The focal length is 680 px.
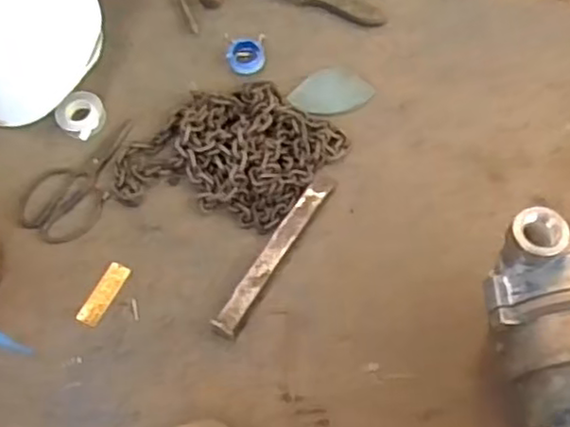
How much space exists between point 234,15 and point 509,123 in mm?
404

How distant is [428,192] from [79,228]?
42.6 cm

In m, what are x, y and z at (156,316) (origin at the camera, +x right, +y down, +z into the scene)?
(-0.147, 0.118, 0.779)

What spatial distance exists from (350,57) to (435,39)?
0.117m

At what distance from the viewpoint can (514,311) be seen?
0.622m

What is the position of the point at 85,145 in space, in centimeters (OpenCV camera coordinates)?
(-25.8, -8.8, 87.9)

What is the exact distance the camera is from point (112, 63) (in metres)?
0.926

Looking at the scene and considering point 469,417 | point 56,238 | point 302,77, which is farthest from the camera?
point 302,77

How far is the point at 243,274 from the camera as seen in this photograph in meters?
0.798

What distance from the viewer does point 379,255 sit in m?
0.801

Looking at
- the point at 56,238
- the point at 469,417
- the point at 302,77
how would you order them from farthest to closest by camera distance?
the point at 302,77 > the point at 56,238 > the point at 469,417

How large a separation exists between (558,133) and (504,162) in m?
0.085

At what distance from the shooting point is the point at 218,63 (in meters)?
0.939

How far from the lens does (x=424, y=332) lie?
76.6 centimetres

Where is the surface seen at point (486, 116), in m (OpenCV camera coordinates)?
(0.251, -0.121, 0.854)

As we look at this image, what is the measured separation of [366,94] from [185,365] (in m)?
0.409

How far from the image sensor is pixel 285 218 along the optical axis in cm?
81.0

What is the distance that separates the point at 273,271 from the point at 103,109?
32.6 cm

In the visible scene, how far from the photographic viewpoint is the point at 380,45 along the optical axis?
94.8 centimetres

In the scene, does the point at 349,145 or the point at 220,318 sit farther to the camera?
the point at 349,145

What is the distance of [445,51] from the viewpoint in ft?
2.977

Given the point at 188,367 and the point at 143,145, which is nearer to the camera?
the point at 188,367

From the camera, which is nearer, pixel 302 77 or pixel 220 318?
pixel 220 318
